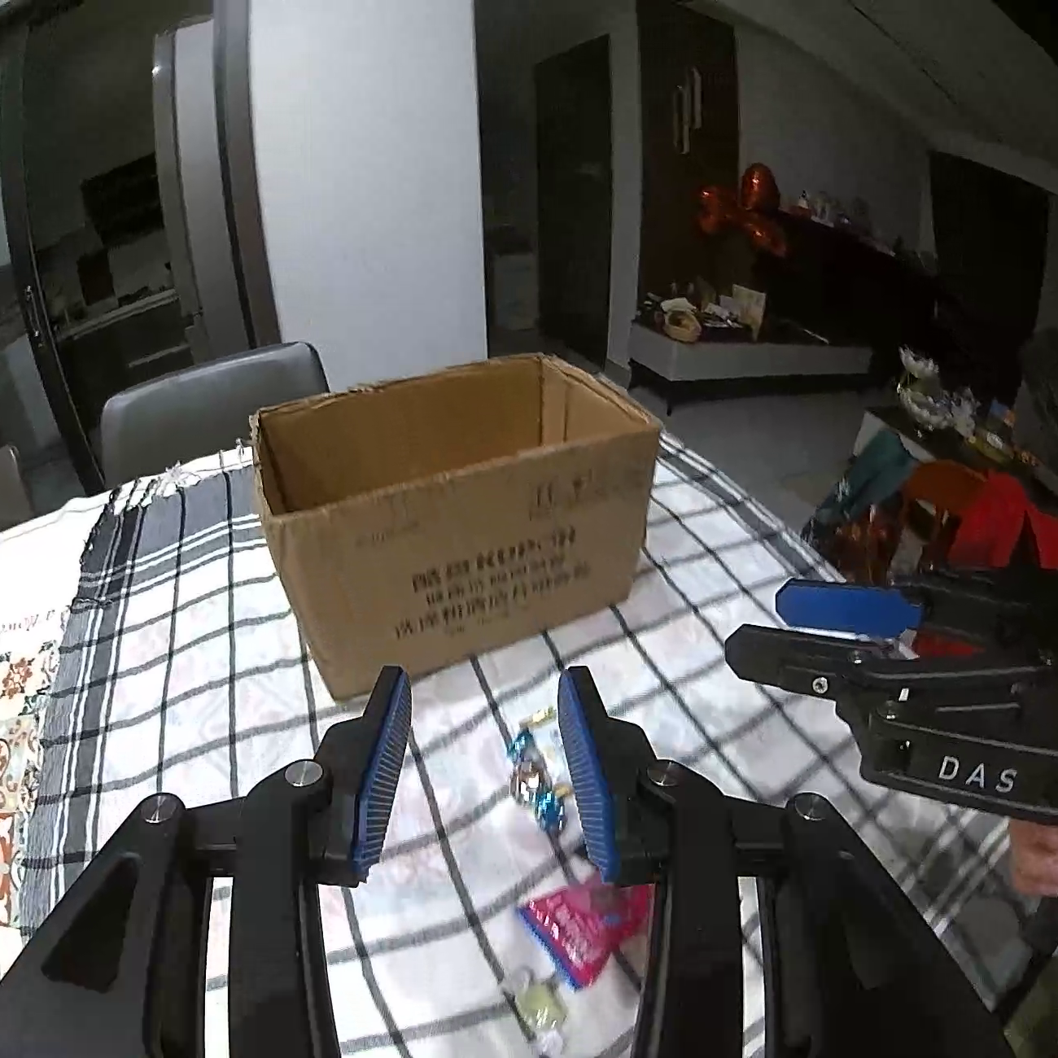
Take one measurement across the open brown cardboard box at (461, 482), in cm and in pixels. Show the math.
Real span ≈ 20.4 cm
Edge pixels: (426, 375), (515, 642)
Span in the image = √((515 - 426)² + (642 - 375)²) = 281 px
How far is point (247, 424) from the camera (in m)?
0.636
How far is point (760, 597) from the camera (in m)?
0.370
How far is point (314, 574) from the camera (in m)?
0.240
